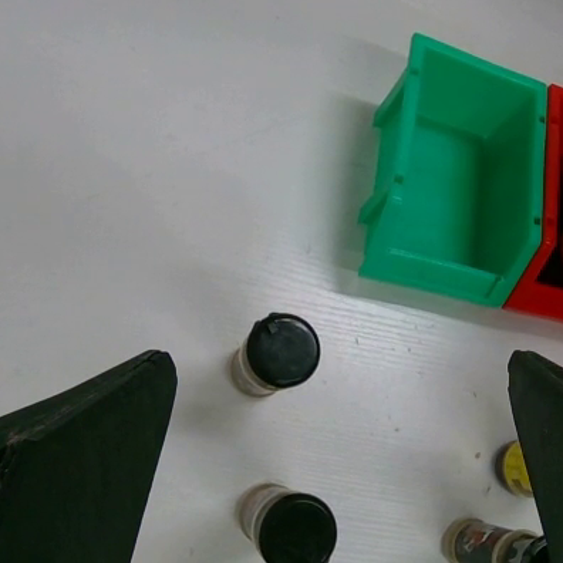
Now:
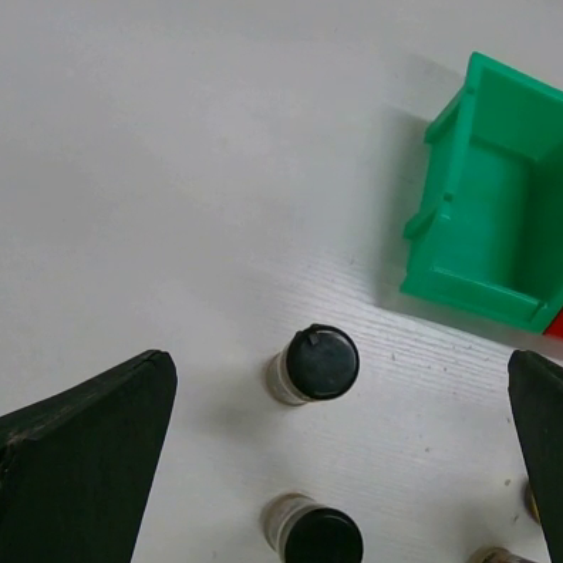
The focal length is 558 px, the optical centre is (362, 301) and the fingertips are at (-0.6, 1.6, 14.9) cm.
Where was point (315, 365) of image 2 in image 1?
[276, 354]
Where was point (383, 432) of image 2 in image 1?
[351, 416]
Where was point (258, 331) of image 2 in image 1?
[220, 326]
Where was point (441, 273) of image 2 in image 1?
[398, 255]
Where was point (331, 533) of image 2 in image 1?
[304, 518]
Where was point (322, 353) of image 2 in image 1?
[281, 341]
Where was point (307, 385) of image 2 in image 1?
[270, 375]
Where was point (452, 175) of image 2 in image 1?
[401, 157]
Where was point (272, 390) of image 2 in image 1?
[237, 383]
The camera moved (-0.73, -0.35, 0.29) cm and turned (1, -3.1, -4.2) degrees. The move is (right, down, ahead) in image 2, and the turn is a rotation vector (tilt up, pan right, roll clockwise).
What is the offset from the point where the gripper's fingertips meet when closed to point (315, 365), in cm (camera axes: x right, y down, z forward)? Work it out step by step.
In image 1: (276, 354)
Lens distortion: small, but the parallax is too slight for a reliable depth
Depth by eye ≈ 29.7 cm
Right of the camera = (x - centre x) · depth / focal length = (315 - 362) · 29.7 / 558 = -2.5 cm
Down from the camera = (y - centre y) · depth / focal length = (365 - 301) · 29.7 / 558 = 3.4 cm
Offset = (right, down, depth) - fingertips = (-2.5, 3.4, 29.7) - (-0.6, 1.6, 14.9) = (-1.9, 1.8, 14.8) cm
Would the fingertips close on that exact spot? no
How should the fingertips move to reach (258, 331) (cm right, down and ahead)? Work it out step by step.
In image 1: (220, 326)
Lens distortion: small
Corrected for the turn = (220, 326) rotated by (-1, 3.1, 4.2) degrees = (250, 326)
Shift in x = 250 - 258 = -8 px, too small to triangulate
Depth by eye ≈ 39.6 cm
Right of the camera = (x - centre x) · depth / focal length = (258 - 362) · 39.6 / 558 = -7.4 cm
Down from the camera = (y - centre y) · depth / focal length = (331 - 301) · 39.6 / 558 = 2.1 cm
Offset = (right, down, depth) - fingertips = (-7.4, 2.1, 39.6) - (-0.6, 1.6, 14.9) = (-6.8, 0.5, 24.7) cm
Would the fingertips close on that exact spot? no
